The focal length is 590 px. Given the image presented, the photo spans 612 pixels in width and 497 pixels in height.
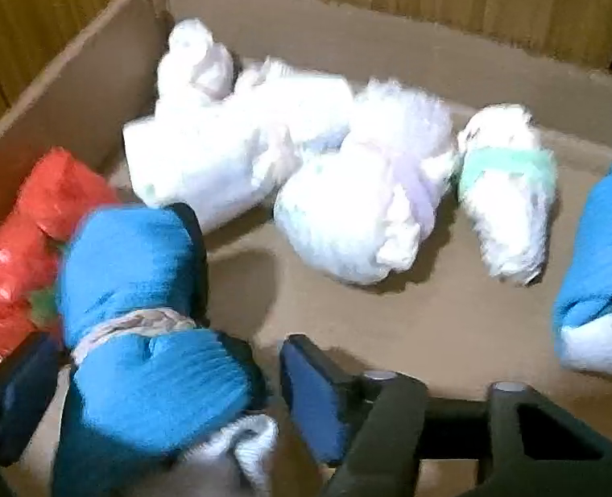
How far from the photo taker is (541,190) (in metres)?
0.179

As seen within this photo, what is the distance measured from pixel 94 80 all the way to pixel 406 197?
123mm

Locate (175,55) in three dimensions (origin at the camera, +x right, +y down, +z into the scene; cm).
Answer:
(-4.7, -7.1, 21.0)

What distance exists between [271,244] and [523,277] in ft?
0.275

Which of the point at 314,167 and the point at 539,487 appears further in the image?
the point at 314,167

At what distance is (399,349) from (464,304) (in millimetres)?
26

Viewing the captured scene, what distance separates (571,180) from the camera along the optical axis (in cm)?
20.2

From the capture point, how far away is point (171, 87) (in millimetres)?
208

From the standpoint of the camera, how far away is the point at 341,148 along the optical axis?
18.8 centimetres

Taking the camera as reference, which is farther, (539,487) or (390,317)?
(390,317)

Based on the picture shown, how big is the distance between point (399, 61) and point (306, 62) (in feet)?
0.117

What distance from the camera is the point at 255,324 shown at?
188mm

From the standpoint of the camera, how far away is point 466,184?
18.6 cm

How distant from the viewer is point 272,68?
207 millimetres

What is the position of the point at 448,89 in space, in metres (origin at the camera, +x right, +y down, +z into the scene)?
(0.053, -0.055, 0.207)

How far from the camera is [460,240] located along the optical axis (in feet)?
0.646

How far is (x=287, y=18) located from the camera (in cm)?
20.8

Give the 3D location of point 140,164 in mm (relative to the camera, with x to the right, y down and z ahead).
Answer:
(-51, -26, 182)

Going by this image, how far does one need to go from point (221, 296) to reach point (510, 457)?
5.17 inches

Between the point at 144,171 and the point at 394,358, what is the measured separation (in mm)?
96
